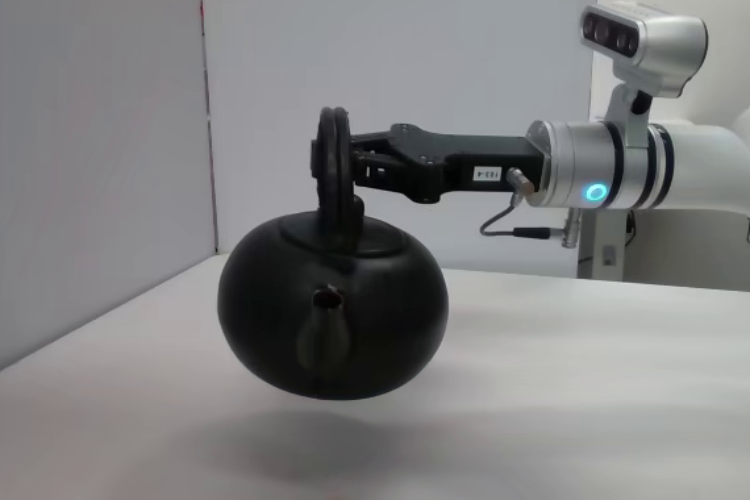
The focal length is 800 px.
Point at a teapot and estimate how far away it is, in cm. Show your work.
Location: (334, 296)
Edges: (224, 331), (395, 228)
Apparent size = sqrt((395 - 224)^2 + (331 - 228)^2) = 200 px
Physical size: about 10.6 cm
Depth = focal length * physical size / apparent size = 800 * 10.6 / 200 = 42.4 cm
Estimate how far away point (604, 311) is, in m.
0.715
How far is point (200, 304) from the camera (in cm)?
73.3
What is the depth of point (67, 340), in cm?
65.1
